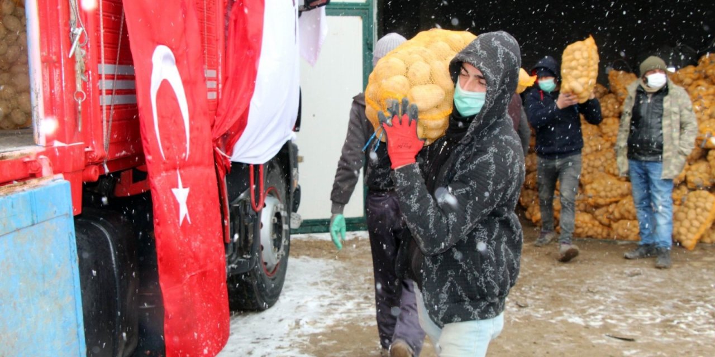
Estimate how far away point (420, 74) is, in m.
2.604
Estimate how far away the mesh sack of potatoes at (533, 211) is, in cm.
841.4
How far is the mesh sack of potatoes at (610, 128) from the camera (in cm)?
815.6
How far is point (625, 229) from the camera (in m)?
7.637
